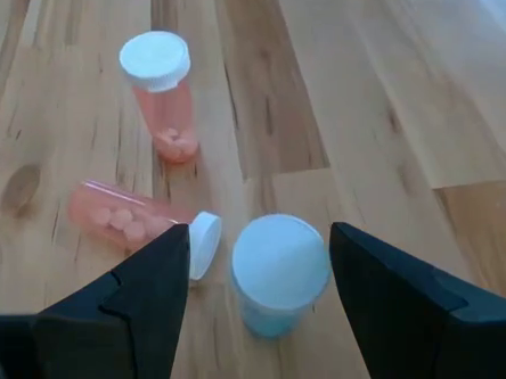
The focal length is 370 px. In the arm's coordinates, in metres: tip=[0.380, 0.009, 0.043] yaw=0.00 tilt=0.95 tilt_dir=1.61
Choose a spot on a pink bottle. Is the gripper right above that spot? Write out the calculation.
Pink bottle: at (153, 54)
Where the gripper would land: (265, 237)
Error right in the picture ≈ -0.040 m
Error up in the picture ≈ 0.069 m
Picture right, in the arm's axes = (cos(yaw), sin(yaw)) = (cos(0.00), sin(0.00)) = (1.000, 0.000)
Picture up, in the arm's axes = (-sin(yaw), cos(yaw)) = (0.000, 1.000)
Move = error right * picture right + error up * picture up = -0.040 * (1.000, 0.000) + 0.069 * (0.000, 1.000) = (-0.040, 0.069) m
New position = tip + move = (0.380, 0.009) + (-0.040, 0.069) = (0.340, 0.078) m
Length of the move = sqrt((-0.040)^2 + 0.069^2) = 0.080 m
Lined up (within 0.02 m)? 0.080 >= 0.02, so no
